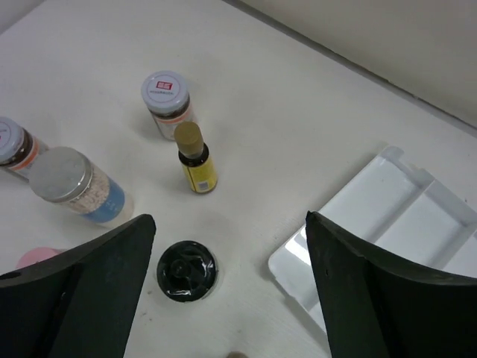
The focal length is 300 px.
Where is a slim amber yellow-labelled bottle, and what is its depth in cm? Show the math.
Position in the image: (194, 156)
Edge pixels: (181, 162), (208, 153)
Size in the image = sqrt((208 - 181)^2 + (162 - 153)^2) = 28 px
Physical size: about 3.4 cm
Distance from the camera = focal length * physical size / size in the image = 300 * 3.4 / 28 = 36.4 cm
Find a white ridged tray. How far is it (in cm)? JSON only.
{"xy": [393, 205], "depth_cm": 43.4}
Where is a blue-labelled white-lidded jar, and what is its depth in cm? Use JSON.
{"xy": [65, 178], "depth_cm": 28.7}
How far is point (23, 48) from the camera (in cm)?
52.9
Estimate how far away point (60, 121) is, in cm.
47.7
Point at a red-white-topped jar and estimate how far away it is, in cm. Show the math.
Position in the image: (165, 91)
Edge pixels: (151, 113), (188, 93)
Size in the image = sqrt((188 - 151)^2 + (113 - 93)^2) = 42 px
Physical size: about 5.7 cm
Distance from the camera = focal length * physical size / size in the image = 300 * 5.7 / 42 = 40.7 cm
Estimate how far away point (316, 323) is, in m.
0.381
